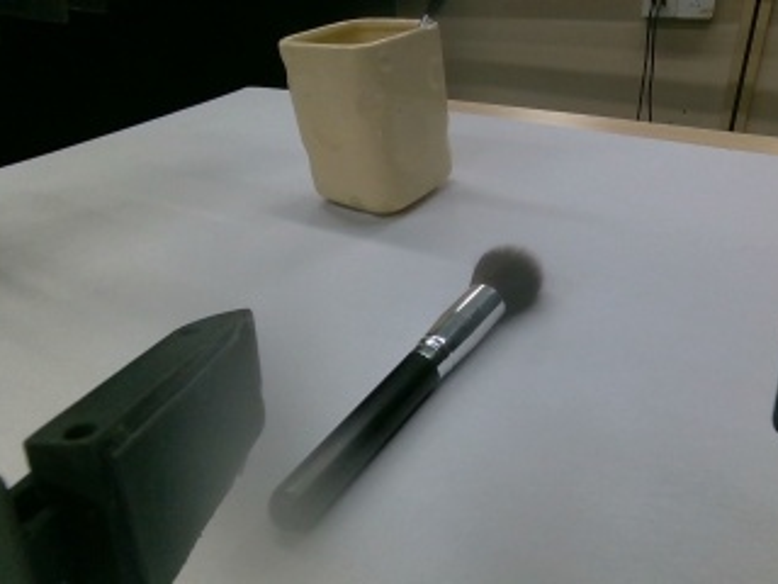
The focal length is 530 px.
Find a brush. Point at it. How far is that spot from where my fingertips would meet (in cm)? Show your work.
Where the fingertips would meet: at (510, 322), depth ~ 11.2 cm
Brush: at (421, 363), depth ~ 21.6 cm
Forward = object depth - fingertip depth = 21.6 - 11.2 = 10.4 cm
Right of the fingertips ~ -2.8 cm
Down from the fingertips ~ 2.3 cm
Straight-line distance = sqrt(forward**2 + right**2 + down**2) = sqrt(10.4**2 + (-2.8)**2 + 2.3**2) = 11.0 cm
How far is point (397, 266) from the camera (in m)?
0.306
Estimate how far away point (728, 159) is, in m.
0.391
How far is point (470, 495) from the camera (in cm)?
18.1
